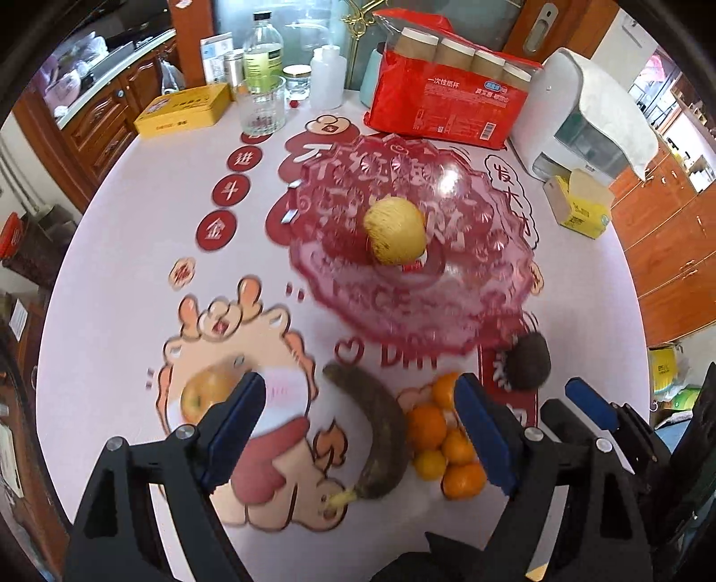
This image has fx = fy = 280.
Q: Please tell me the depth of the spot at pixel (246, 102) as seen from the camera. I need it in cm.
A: 32.1 centimetres
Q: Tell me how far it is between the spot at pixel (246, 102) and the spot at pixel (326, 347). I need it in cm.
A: 38.7 centimetres
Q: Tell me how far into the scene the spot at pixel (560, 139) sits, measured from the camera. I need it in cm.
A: 32.8 centimetres
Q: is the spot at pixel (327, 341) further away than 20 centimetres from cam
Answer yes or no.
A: Yes
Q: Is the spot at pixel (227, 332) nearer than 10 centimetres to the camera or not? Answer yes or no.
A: No
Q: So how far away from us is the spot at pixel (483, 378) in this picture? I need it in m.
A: 0.287 metres
